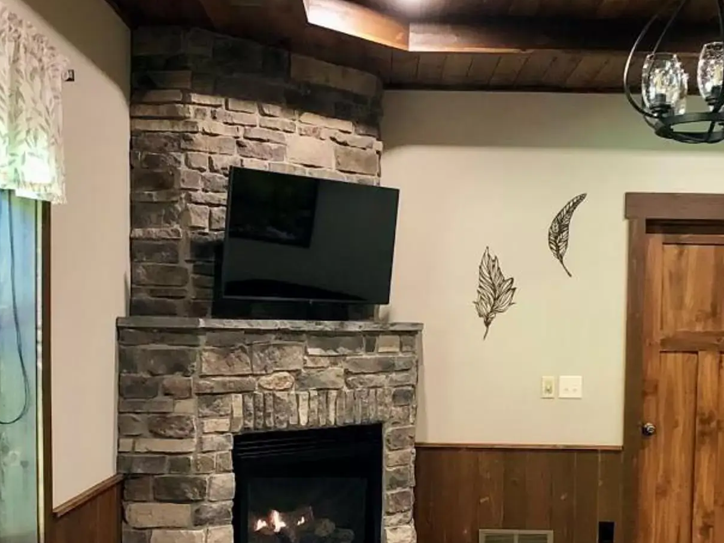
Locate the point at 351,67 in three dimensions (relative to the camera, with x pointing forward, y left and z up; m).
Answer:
(4.22, 0.05, 0.91)

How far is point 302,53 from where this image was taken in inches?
158

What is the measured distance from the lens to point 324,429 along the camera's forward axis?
3825 mm

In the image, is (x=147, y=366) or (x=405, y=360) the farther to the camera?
(x=405, y=360)

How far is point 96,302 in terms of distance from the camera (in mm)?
3185

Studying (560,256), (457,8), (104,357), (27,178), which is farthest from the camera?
(560,256)

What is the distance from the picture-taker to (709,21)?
13.0 feet

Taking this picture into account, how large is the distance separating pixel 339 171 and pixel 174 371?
50.9 inches

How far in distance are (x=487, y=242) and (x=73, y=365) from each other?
7.54 ft

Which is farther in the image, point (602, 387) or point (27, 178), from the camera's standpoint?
point (602, 387)

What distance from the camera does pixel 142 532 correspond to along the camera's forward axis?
335 cm

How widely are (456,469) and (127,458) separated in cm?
178

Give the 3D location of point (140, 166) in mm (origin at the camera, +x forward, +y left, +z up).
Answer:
(3651, 896, 406)

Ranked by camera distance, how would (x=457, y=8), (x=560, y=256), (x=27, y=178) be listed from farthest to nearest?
(x=560, y=256), (x=457, y=8), (x=27, y=178)

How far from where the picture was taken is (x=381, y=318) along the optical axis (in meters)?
4.45

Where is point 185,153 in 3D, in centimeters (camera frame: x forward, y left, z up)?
(365, 71, 46)

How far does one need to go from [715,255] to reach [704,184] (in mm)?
368

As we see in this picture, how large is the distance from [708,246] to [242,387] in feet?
8.45

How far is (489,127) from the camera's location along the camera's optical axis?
15.1 feet

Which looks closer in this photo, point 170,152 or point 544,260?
point 170,152

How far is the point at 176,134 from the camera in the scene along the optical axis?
366cm

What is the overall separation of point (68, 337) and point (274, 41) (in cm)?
162

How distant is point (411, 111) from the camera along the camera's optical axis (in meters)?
4.57
